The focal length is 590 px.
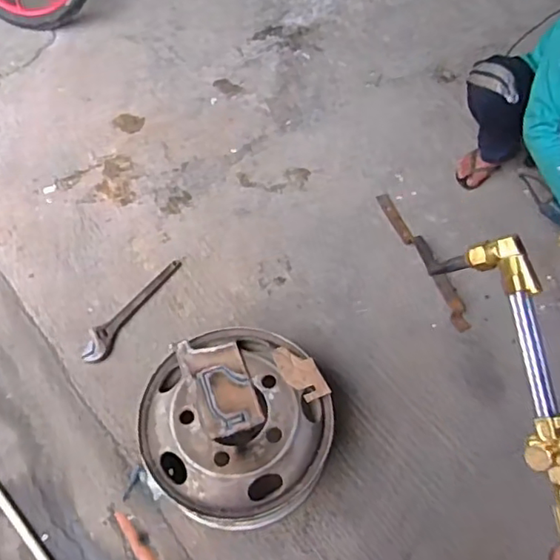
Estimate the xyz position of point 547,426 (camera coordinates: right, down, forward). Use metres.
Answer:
(0.226, 0.123, 0.494)

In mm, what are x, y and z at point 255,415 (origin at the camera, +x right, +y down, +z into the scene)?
(-54, 306, 1319)

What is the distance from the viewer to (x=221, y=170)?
78.17 inches

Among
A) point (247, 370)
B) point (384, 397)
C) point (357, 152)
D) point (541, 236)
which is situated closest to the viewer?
point (247, 370)

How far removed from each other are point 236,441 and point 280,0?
6.532ft

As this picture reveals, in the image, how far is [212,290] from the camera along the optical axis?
68.88 inches

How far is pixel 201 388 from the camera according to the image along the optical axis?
1340 millimetres

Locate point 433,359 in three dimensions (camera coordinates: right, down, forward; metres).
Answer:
(0.430, 0.223, 1.642)

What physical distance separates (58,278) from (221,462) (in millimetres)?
824

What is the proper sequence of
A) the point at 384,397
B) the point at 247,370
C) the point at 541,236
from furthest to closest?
the point at 541,236 > the point at 384,397 > the point at 247,370

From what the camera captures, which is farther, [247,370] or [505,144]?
[505,144]

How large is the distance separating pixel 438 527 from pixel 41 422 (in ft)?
3.372

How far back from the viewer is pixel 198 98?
7.121ft

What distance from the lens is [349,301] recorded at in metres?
1.719

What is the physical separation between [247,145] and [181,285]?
22.89 inches

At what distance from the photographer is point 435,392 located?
1.610 meters

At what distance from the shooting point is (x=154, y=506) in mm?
1429

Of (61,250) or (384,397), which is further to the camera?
(61,250)

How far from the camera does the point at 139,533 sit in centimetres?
139.2

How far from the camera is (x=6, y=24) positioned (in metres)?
2.386

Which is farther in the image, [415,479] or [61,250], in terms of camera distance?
[61,250]

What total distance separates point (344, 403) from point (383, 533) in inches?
12.91

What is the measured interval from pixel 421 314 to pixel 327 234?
39.2 centimetres
